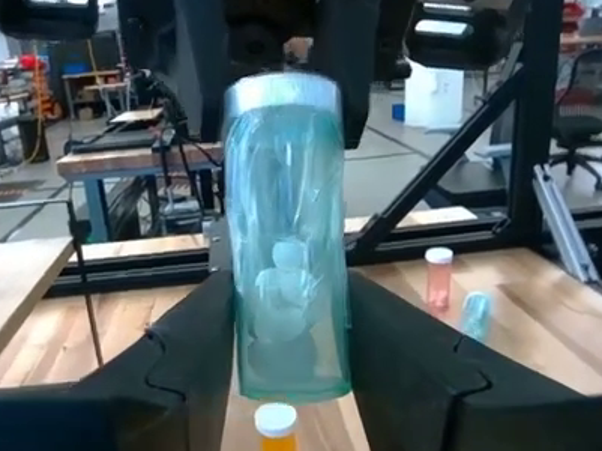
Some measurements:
### how much further forward from the fingertips to the orange bottle at 275,415
approx. 0.151 m

### Point the gripper at the orange bottle at 275,415: going by the camera picture, up or down?
down

